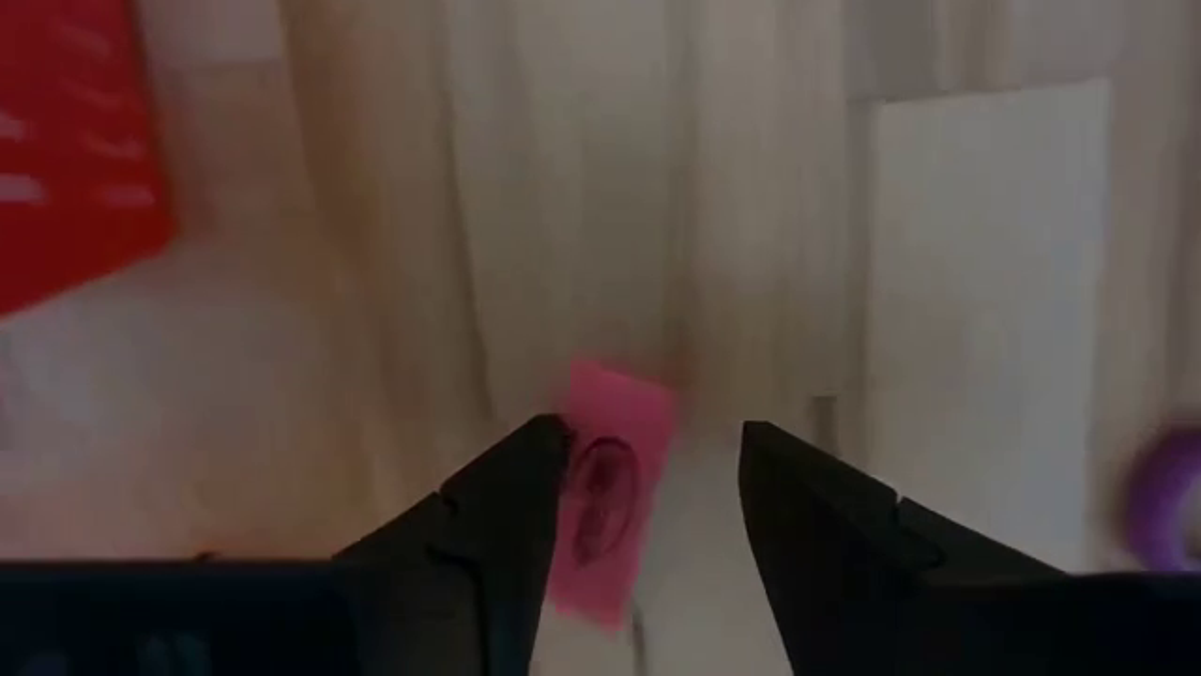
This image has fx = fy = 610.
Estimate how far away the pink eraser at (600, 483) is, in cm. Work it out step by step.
Real span ≈ 4.4 cm
Opposite edges: (567, 613), (629, 375)
Span in the image = √((629 - 567)² + (613 - 375)²) = 246 px
Depth = focal length × real span / span in the image = 610 × 4.4 / 246 = 10.9 cm
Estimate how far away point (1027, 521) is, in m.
0.12
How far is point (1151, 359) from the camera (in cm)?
11.3
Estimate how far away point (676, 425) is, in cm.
11.1
